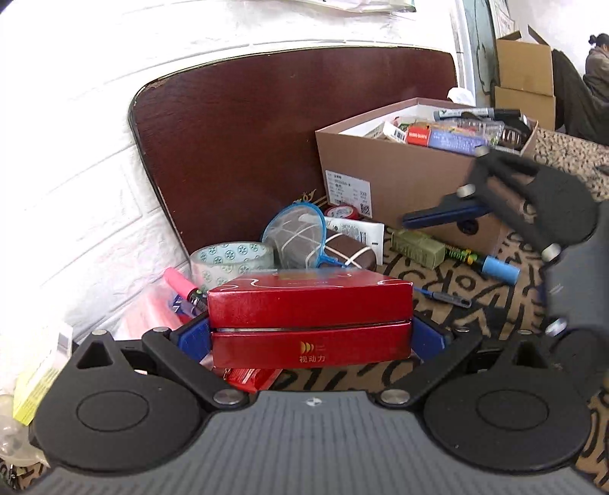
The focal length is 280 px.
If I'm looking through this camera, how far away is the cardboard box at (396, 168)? Roughly 293mm
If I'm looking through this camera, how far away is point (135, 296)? Roughly 281mm
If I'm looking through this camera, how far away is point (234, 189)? Roughly 322mm
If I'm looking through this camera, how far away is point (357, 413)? Roughly 54mm
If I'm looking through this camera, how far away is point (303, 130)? Roughly 364mm
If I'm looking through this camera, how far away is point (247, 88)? Roughly 292mm
